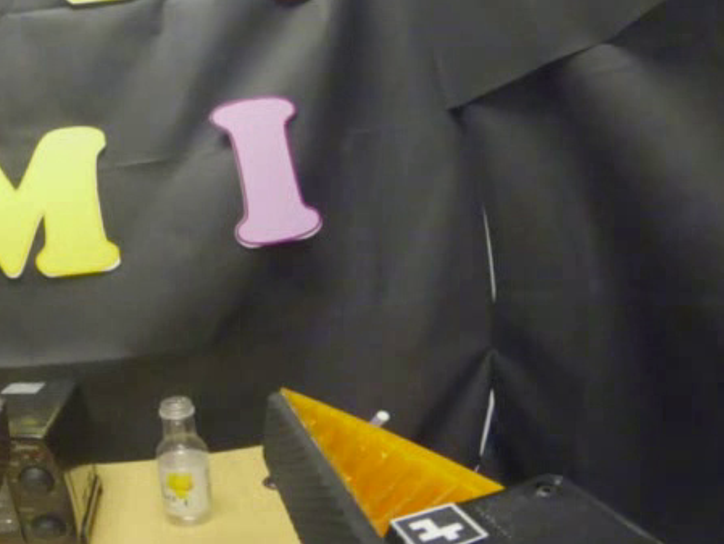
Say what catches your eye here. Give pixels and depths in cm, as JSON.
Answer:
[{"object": "bottle", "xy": [184, 462], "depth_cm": 53.6}, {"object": "oven", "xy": [44, 488], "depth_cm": 40.2}]

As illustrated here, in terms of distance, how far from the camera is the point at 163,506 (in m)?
0.58

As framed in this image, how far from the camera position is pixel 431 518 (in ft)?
0.30

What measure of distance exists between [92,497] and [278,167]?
2.249ft

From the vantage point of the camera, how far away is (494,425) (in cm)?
104.3

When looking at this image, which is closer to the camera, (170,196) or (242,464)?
(242,464)

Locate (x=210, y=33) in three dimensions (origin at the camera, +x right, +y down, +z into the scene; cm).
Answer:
(-26.4, -52.5, 87.9)

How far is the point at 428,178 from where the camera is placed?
100.3 cm

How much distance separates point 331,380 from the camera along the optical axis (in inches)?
37.75

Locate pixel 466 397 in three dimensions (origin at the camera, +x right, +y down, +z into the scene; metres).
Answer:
(0.240, 0.290, 1.040)

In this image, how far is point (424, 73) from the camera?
102.1 cm

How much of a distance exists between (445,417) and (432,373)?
0.12 m

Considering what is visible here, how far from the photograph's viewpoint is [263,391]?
2.991 feet

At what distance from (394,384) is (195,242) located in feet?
1.60

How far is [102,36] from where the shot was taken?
0.80 metres

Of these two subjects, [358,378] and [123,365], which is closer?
[123,365]

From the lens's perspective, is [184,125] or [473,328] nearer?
[184,125]

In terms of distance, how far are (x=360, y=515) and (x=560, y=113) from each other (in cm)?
86.2
